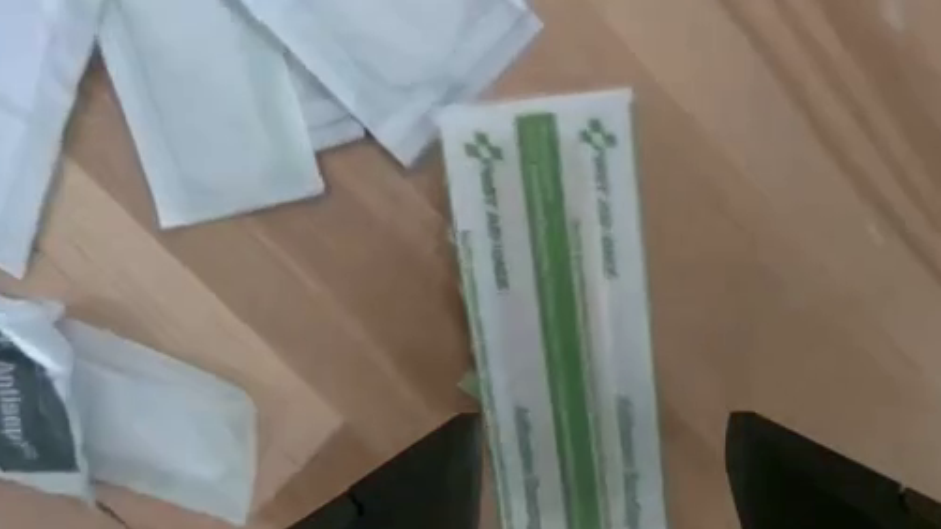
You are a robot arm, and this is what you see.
Question: Starting at the blank white packet near (405, 51) in the picture, which horizontal direction leads away from the green-and-white strip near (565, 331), right or left?
Answer: left

Question: If the photo is trimmed a little at a time from the top, which of the green-and-white packet near (538, 152) or the blank white packet near (405, 51) gets cut off first?
Answer: the blank white packet

Question: Which side edge of the image is the blank white packet near (405, 51) not nearer to than the green-and-white strip, right or left?
Answer: right

